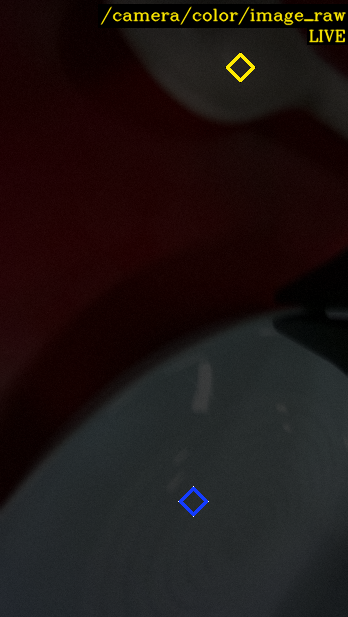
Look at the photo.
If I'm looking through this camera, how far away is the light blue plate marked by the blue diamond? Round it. ~10 cm
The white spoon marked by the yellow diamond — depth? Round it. ~8 cm
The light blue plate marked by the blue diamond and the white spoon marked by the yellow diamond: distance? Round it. ~13 cm
